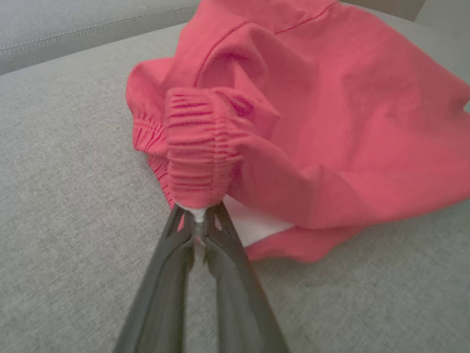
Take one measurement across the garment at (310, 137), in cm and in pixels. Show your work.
Actual size: about 14.2 cm
Endpoints: (179, 39), (414, 215)
Size in the image = sqrt((414 - 179)^2 + (215 - 39)^2) = 294 px
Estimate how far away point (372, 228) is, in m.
0.135
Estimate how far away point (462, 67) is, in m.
0.288
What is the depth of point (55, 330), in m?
0.097
